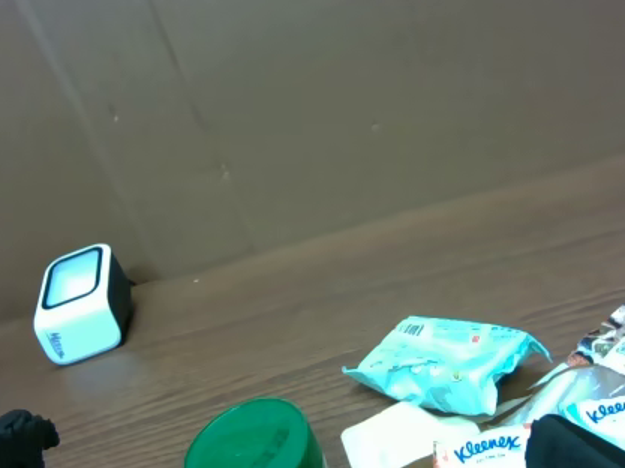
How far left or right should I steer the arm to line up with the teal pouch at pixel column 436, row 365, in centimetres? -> right 8.9 centimeters
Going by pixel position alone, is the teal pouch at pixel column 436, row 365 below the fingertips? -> no
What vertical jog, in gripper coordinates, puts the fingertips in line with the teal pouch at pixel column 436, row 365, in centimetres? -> down 12.2 centimeters
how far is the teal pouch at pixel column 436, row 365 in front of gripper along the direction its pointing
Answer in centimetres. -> 18.6 centimeters
